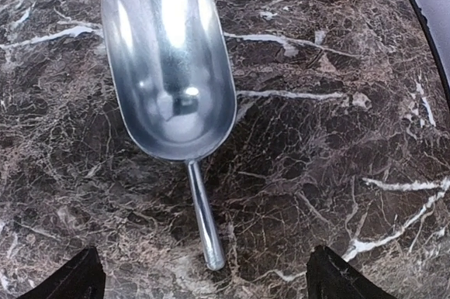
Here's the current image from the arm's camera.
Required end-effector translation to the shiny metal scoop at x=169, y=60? Left: 2 cm, up: 6 cm, forward: 6 cm.
